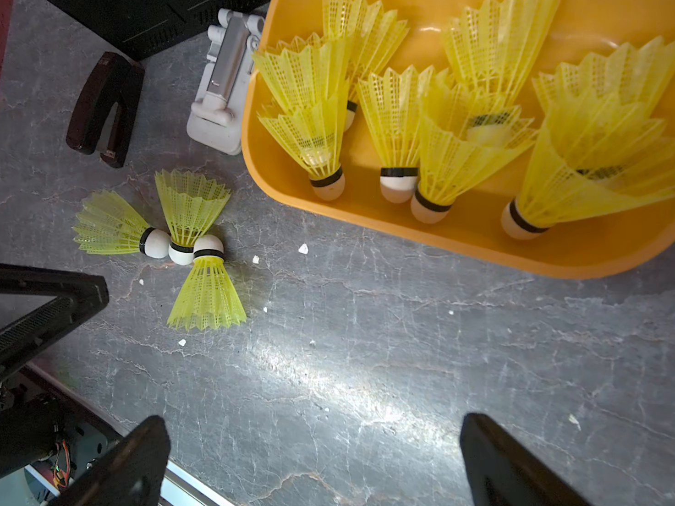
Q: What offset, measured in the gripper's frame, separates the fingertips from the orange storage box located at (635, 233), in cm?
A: right: 15.9, then up: 3.0, then forward: 8.1
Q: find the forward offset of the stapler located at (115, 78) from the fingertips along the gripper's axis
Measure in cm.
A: 29.5
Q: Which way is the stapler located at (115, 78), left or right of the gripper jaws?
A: left
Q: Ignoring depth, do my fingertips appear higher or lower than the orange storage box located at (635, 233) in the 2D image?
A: lower
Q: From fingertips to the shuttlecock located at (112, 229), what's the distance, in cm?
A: 28.6
